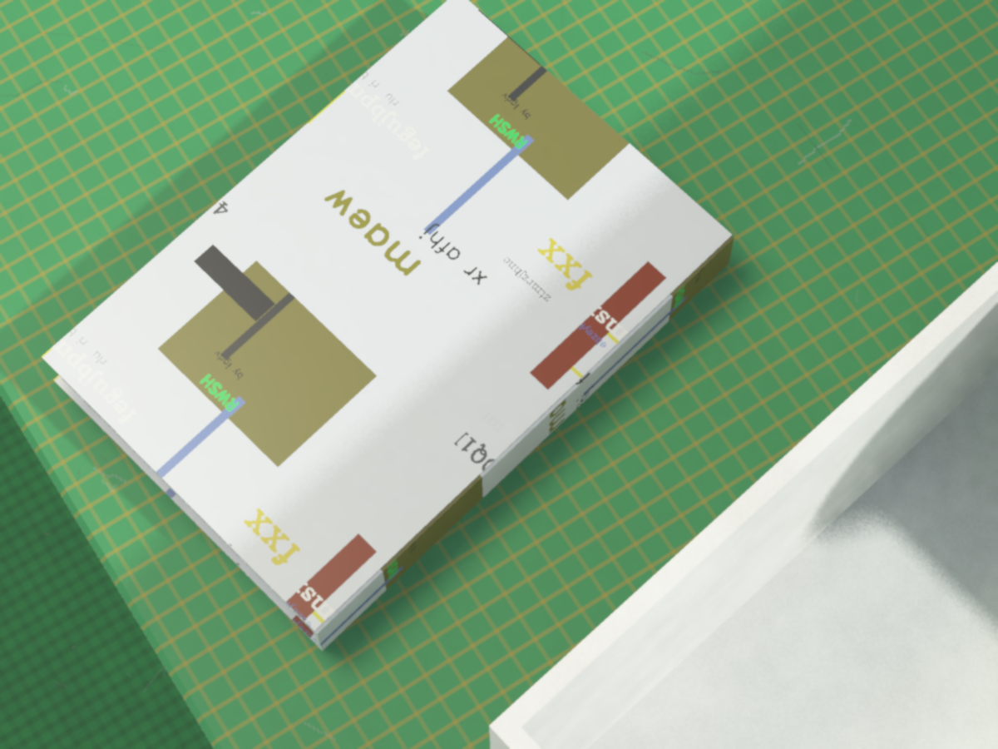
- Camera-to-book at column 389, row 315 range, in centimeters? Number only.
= 74.1
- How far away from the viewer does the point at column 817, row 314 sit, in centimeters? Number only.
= 76.3
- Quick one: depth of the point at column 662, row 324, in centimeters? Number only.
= 76.0
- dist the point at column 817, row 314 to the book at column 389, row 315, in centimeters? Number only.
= 13.6
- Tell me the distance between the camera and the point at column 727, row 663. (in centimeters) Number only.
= 72.2
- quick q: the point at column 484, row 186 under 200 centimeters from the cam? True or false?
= True.
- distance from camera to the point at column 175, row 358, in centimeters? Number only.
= 73.7
